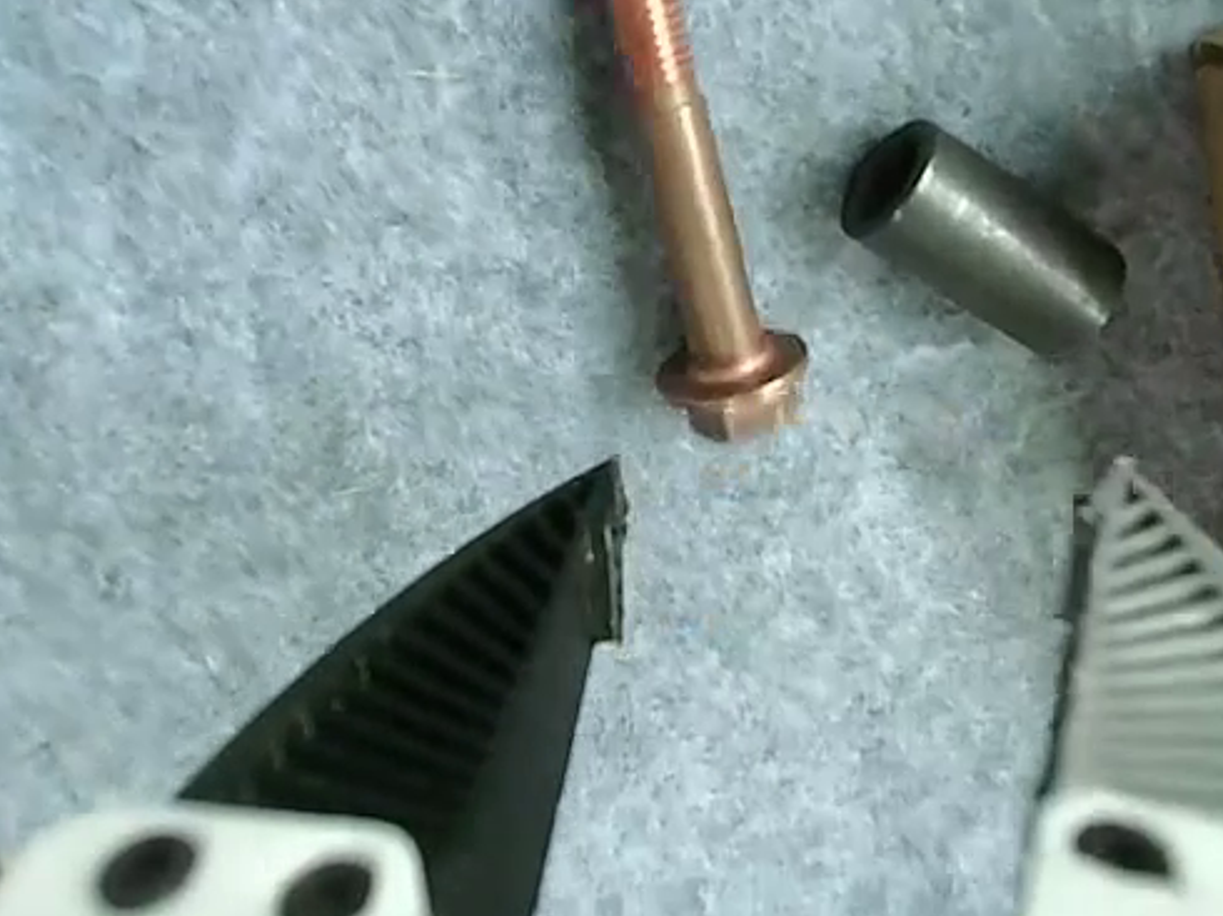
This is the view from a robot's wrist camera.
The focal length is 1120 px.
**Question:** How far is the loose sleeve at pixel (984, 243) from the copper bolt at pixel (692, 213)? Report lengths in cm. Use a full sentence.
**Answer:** Taking depth into account, the loose sleeve at pixel (984, 243) and the copper bolt at pixel (692, 213) are 3.7 cm apart.

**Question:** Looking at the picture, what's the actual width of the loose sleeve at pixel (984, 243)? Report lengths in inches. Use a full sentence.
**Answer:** The width of the loose sleeve at pixel (984, 243) is 0.7 in.

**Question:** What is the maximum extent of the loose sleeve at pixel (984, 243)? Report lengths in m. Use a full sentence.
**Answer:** The overall length of the loose sleeve at pixel (984, 243) works out to 0.039 m.

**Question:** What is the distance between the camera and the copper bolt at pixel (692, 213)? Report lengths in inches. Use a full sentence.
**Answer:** The copper bolt at pixel (692, 213) sits 5.6 in from the camera.

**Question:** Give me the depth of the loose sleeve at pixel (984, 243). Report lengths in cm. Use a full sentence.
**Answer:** Looking through the camera, the loose sleeve at pixel (984, 243) is about 14.2 cm away.

